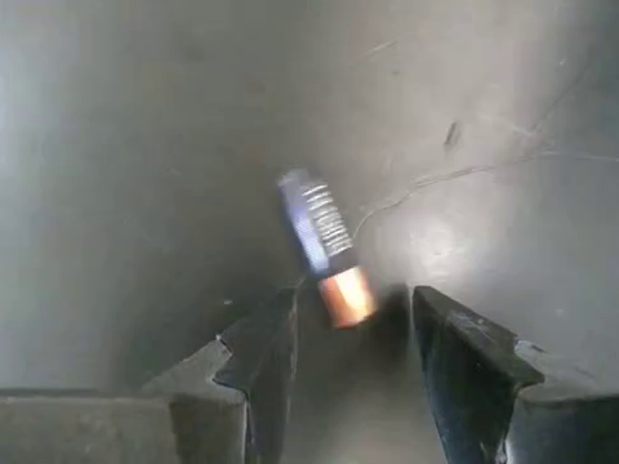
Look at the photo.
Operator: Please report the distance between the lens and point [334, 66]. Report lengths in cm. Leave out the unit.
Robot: 11.8
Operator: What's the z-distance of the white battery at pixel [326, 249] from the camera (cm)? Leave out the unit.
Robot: 11.1
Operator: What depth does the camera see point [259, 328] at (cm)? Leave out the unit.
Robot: 8.1
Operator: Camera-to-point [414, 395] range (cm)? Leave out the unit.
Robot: 10.9
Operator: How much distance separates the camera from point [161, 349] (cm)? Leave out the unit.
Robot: 10.8
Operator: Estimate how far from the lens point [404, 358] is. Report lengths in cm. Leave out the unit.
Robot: 11.0
